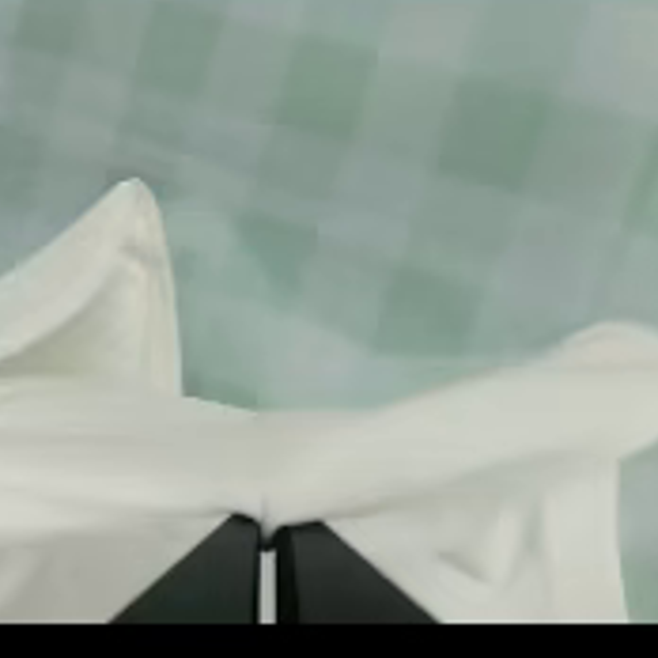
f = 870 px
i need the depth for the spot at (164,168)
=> Roughly 43.3 cm
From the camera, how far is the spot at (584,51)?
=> Roughly 36.5 cm
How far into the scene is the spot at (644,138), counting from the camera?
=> Roughly 35.8 cm
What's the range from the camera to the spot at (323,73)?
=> Roughly 40.2 cm
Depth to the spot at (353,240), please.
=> Roughly 39.9 cm
